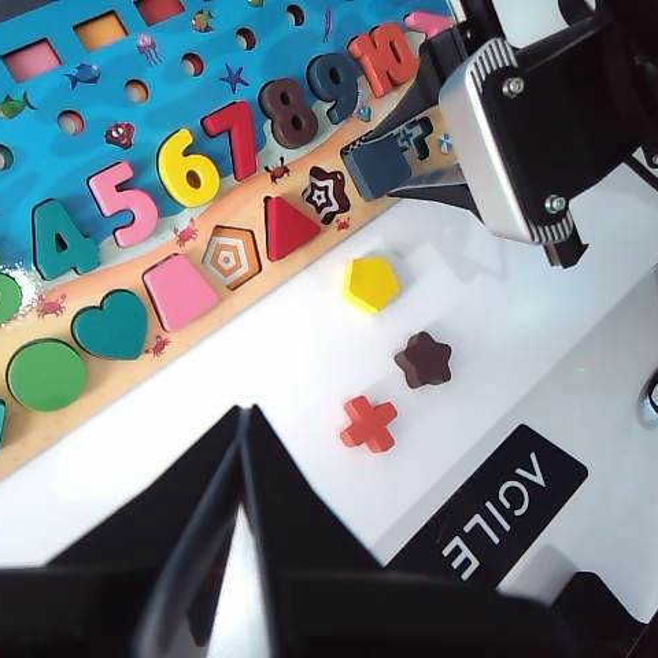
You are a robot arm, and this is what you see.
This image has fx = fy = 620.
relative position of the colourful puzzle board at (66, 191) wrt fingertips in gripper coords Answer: left by 10.6 cm, then up by 0.4 cm, then forward by 18.7 cm
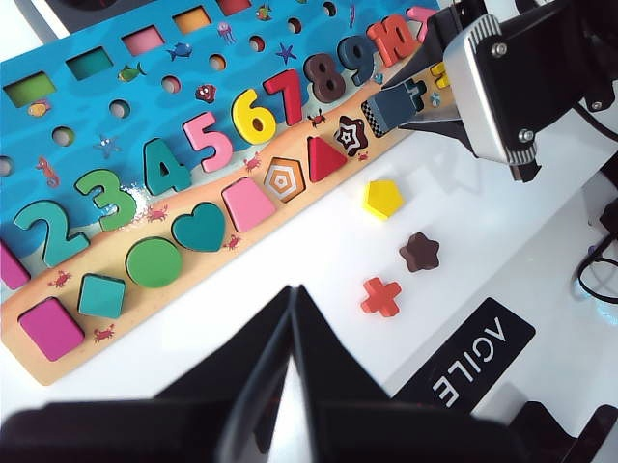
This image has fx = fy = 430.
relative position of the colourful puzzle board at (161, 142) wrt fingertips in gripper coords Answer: left by 10.8 cm, then up by 0.0 cm, then forward by 17.8 cm
